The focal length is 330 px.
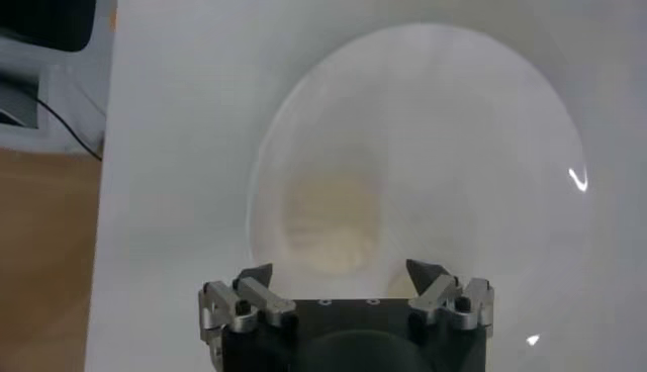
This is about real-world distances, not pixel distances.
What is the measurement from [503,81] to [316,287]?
23.8 centimetres

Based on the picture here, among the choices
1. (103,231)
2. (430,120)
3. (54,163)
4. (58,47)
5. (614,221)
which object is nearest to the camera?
(103,231)

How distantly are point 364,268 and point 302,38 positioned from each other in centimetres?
19.7

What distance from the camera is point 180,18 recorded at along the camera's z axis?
9.91 inches

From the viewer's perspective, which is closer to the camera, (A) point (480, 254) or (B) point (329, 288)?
(B) point (329, 288)

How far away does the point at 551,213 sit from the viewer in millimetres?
311

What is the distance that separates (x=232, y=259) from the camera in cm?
26.8

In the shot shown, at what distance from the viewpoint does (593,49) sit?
1.058 ft

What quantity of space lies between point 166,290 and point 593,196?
0.408m

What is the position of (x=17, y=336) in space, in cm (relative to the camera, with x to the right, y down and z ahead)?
(-73.1, 34.1, 78.5)

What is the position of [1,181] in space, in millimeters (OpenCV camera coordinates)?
(-739, -24, 752)

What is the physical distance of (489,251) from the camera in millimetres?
309

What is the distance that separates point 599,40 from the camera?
323 millimetres

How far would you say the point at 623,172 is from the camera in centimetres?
33.8

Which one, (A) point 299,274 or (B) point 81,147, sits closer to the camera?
(A) point 299,274

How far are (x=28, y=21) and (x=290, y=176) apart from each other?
73.8 cm

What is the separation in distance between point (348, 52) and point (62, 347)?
38.92 inches

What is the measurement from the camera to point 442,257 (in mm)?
301

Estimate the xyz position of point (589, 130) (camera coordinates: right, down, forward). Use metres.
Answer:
(0.262, -0.061, 0.327)

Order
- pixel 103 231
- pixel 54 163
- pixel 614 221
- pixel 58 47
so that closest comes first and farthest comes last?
pixel 103 231
pixel 614 221
pixel 58 47
pixel 54 163

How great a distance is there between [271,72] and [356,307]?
0.194 meters

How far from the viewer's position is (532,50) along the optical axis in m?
0.310
